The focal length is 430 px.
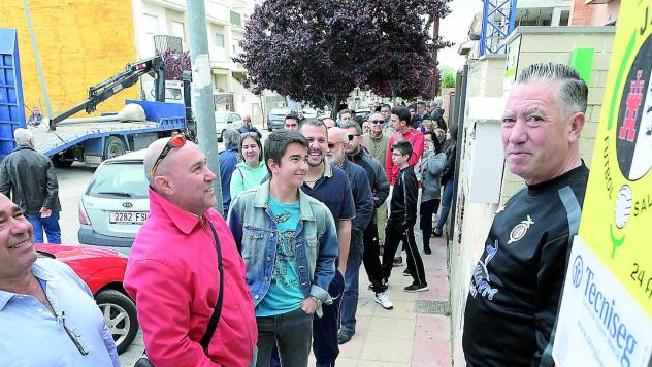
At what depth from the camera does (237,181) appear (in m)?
4.38

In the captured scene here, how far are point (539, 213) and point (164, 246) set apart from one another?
1.38 metres

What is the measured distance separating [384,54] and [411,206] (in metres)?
8.05

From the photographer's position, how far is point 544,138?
136 cm

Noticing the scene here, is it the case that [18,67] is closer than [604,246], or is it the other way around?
[604,246]

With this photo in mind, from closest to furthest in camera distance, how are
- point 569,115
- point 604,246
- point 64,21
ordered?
point 604,246 < point 569,115 < point 64,21

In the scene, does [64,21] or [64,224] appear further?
[64,21]

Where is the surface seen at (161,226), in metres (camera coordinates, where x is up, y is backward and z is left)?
(-0.18, -1.81, 0.70)

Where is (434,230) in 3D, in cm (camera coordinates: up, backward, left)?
(-80, -740, -184)

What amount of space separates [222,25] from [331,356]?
3745 centimetres

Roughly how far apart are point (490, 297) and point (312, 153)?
186 centimetres

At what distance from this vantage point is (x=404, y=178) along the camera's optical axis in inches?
189

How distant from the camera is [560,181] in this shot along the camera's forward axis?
138cm

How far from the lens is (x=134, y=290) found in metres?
1.72

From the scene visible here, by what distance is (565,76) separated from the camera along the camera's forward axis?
53.7 inches

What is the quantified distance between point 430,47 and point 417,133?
27.1ft

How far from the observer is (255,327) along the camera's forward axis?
6.94ft

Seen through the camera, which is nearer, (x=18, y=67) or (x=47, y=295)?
(x=47, y=295)

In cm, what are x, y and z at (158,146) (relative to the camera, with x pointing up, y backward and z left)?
(16, -190, 75)

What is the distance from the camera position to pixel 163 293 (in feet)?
5.51

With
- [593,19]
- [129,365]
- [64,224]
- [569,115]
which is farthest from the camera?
[64,224]

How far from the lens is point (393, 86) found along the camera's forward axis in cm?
1371

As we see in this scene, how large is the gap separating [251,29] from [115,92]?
575 cm
